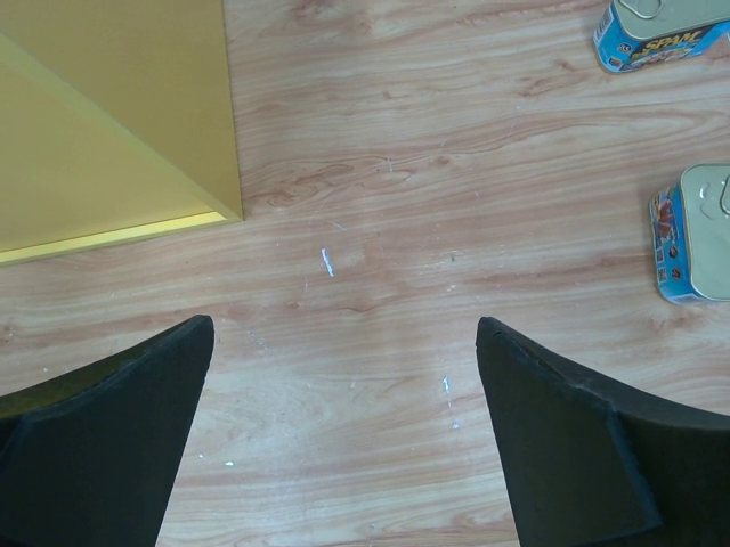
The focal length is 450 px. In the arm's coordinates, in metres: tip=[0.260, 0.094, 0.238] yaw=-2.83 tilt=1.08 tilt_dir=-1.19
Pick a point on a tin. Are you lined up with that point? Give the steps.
Tin: pixel (690, 211)
Spot straight below the gripper: (387, 350)
Offset right in the image ≈ 0.222 m
Offset up in the image ≈ 0.096 m
Image right, in the arm's axes = (cos(yaw), sin(yaw)) = (cos(-2.83), sin(-2.83)) = (-0.952, -0.307)
Image up, in the arm's axes = (-sin(yaw), cos(yaw)) = (0.307, -0.952)
Move = offset right * image right + offset up * image up = 0.222 * (-0.952, -0.307) + 0.096 * (0.307, -0.952) = (-0.182, -0.160) m
Target = tip + move = (0.260, 0.094) + (-0.182, -0.160) = (0.078, -0.066) m
Length of the move = sqrt((-0.182)^2 + (-0.160)^2) = 0.242 m
Lined up (within 0.02 m)? 0.242 >= 0.02, so no
